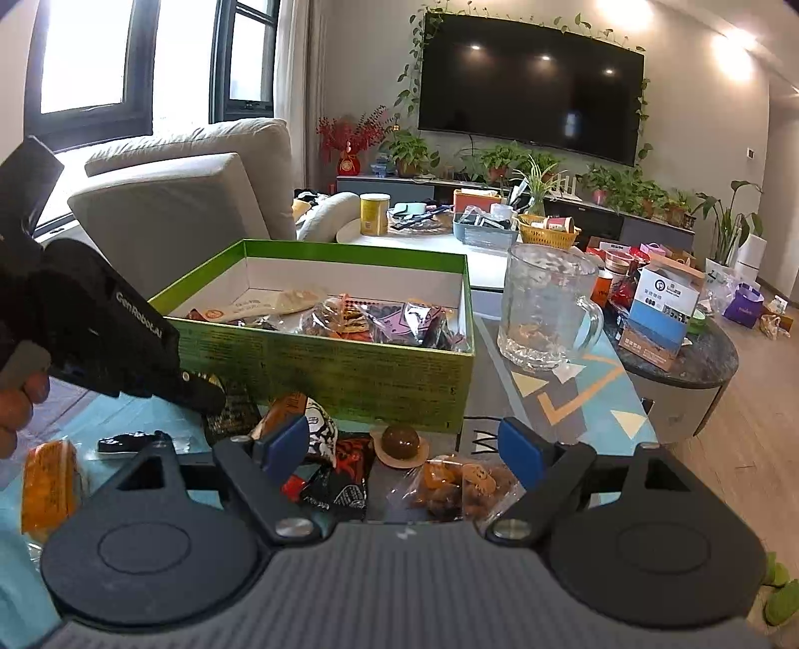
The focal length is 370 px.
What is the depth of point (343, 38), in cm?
199.6
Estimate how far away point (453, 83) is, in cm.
206.6
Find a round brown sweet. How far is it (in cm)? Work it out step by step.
Pixel: (400, 440)
Edge pixels: (381, 442), (419, 442)
Size in the image = 419 − 381 = 38 px
Physical size ≈ 2.5 cm
Distance from the camera = focal length × physical size ÷ size in the image = 370 × 2.5 ÷ 38 = 24.3 cm
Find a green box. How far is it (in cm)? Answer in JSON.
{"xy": [362, 382], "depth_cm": 24.3}
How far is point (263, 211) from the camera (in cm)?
71.4
